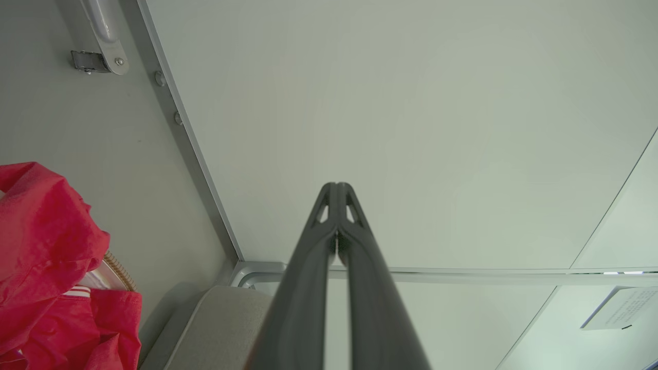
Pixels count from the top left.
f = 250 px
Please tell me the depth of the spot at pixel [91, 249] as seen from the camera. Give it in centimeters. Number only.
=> 28.6
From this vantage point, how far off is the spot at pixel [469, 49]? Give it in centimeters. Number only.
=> 47.7
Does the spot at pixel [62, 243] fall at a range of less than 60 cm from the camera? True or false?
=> True.
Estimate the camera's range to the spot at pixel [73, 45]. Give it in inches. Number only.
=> 16.8
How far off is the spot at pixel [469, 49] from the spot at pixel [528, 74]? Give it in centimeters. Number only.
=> 13.2
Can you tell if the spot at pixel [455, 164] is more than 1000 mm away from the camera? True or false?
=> False.
